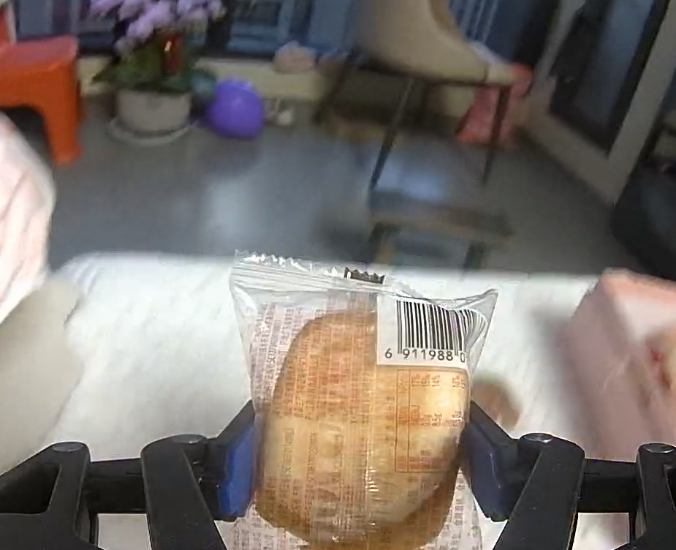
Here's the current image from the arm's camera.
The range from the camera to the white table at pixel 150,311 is 0.33 m.
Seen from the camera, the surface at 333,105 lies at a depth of 1.98 m.
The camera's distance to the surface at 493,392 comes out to 0.33 m.
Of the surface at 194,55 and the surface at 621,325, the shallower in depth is the surface at 621,325.
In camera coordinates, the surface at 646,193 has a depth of 1.65 m.
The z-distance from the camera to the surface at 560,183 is 2.02 m.
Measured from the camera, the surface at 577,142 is 2.02 m away.
